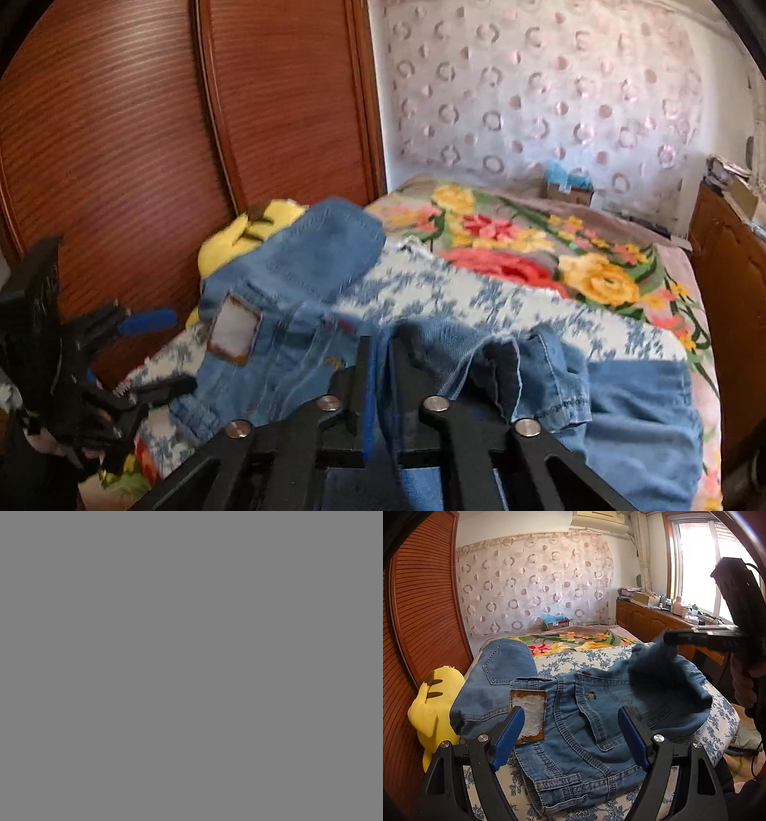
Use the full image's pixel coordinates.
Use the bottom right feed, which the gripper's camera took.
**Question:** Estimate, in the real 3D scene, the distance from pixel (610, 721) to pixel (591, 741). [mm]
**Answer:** 42 millimeters

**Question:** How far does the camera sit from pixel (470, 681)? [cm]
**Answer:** 26 centimeters

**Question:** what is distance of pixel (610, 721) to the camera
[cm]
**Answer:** 20 centimeters

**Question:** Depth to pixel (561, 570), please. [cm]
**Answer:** 179 centimeters

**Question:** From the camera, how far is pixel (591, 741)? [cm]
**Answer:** 18 centimeters

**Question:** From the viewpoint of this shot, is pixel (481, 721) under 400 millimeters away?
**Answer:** Yes

